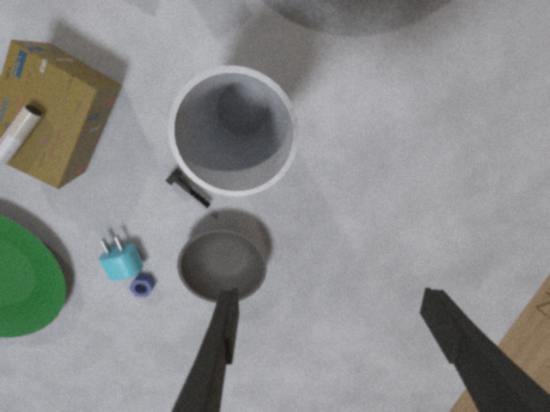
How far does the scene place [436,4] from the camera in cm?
23.2

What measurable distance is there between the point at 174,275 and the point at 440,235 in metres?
0.260

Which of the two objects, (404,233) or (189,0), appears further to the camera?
(404,233)

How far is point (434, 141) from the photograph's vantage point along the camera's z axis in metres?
0.273

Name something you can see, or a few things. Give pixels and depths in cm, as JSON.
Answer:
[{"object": "battery", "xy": [18, 131], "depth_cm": 20.5}, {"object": "bowl", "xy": [222, 264], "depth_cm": 30.9}, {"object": "bolt", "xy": [186, 187], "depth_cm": 26.9}, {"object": "box", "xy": [62, 105], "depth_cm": 20.9}, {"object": "cup", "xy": [233, 130], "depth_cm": 25.8}, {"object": "charger", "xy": [120, 260], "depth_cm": 28.0}]

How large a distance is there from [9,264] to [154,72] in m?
0.225

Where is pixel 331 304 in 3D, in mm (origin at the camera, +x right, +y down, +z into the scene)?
(59, 103, 340)

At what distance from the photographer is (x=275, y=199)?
0.945ft

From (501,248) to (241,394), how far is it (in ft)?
1.083

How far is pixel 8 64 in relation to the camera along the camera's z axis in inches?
7.80

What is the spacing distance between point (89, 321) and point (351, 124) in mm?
321

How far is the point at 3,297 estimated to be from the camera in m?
0.312

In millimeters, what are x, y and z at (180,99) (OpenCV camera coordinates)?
(-45, -51, 154)

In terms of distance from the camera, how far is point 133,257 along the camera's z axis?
11.29 inches

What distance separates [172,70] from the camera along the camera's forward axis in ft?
0.792

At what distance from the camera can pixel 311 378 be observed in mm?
384

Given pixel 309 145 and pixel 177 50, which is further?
pixel 309 145

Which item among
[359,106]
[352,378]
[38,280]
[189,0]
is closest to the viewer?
[189,0]
